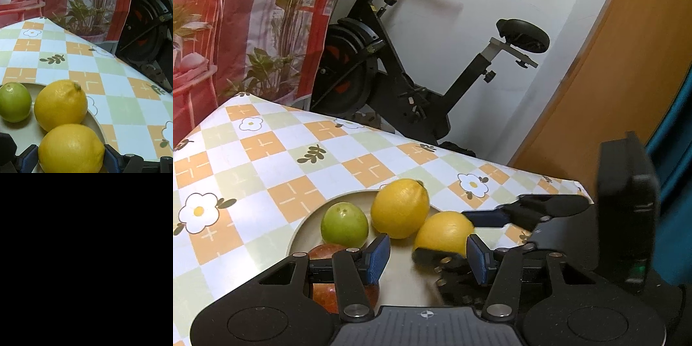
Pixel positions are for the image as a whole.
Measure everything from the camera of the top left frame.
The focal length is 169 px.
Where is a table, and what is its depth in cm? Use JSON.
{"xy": [127, 104], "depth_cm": 24.7}
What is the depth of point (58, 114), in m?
0.158
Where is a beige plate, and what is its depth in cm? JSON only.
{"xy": [90, 122], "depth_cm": 18.7}
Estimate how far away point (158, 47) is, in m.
0.830
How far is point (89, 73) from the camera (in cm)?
28.5
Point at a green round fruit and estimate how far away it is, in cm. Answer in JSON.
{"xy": [13, 102], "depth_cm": 17.4}
